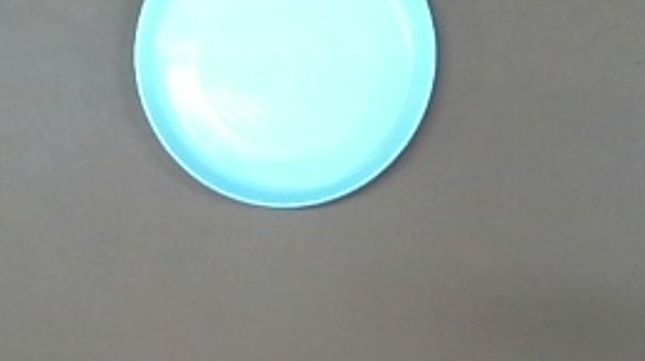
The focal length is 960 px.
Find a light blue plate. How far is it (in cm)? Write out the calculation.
Pixel: (285, 35)
Edge pixels: (137, 55), (436, 55)
Apparent size = 436 - 137 = 299 px
True size ≈ 18.4 cm
Depth = focal length × true size / apparent size = 960 × 18.4 / 299 = 59.1 cm
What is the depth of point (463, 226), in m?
0.611
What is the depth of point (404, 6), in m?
0.586
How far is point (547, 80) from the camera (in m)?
0.602
